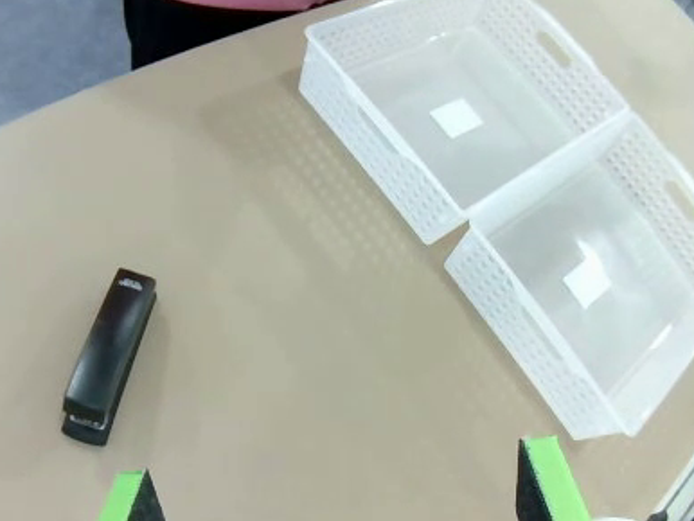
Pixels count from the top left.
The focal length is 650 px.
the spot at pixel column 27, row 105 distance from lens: 152.5 centimetres
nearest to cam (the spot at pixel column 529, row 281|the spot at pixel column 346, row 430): the spot at pixel column 346, row 430
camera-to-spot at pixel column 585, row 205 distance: 65.6 centimetres
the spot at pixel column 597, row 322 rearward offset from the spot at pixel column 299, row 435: 13.6 centimetres
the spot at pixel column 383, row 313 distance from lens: 52.5 centimetres
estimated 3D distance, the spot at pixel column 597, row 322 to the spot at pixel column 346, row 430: 27.9 centimetres
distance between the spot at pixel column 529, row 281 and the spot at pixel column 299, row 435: 26.3 centimetres
